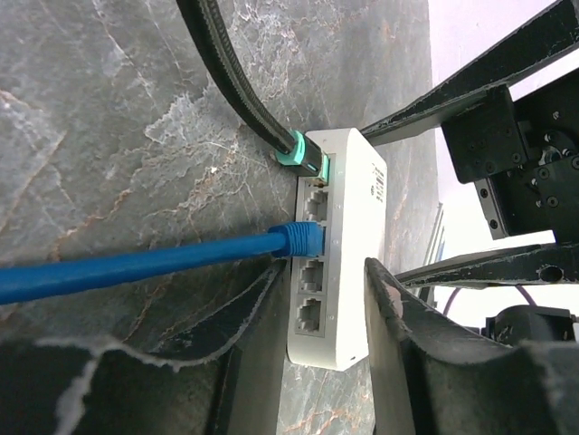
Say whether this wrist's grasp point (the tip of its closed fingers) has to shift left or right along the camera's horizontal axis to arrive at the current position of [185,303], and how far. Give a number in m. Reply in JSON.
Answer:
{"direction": "left", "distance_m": 0.043}

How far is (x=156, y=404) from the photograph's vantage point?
0.048 meters

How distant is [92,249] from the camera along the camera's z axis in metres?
0.088

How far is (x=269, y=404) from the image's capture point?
0.355 feet

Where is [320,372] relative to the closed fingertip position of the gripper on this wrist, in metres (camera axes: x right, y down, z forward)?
(0.002, 0.059, 0.048)

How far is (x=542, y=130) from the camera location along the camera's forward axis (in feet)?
0.640

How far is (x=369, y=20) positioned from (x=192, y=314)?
0.239m

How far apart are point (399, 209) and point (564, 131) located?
175 millimetres

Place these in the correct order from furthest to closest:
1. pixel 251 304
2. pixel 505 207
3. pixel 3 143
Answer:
pixel 505 207
pixel 251 304
pixel 3 143

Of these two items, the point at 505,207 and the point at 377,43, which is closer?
the point at 505,207

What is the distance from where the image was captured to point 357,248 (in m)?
0.171

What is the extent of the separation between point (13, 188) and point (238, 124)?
7.2 centimetres

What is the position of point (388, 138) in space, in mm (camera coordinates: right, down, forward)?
(54, -43, 210)

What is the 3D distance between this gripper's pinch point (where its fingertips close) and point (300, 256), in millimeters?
12

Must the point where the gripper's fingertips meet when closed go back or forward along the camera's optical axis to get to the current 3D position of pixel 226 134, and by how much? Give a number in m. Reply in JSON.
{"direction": "back", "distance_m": 0.020}

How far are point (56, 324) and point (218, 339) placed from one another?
32mm

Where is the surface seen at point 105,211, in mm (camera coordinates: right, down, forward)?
(-40, -1, 90)

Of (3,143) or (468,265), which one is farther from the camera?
(468,265)

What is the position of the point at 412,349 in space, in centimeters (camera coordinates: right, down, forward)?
(2.2, 2.3, 6.8)

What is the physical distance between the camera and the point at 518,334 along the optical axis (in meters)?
0.344

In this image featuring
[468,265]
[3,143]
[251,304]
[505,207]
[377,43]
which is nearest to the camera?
[3,143]

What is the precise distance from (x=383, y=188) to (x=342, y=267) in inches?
2.86

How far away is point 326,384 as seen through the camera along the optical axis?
20.3 cm

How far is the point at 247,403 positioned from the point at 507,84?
7.39 inches

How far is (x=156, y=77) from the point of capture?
10.3 centimetres

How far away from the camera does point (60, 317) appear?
0.082 metres
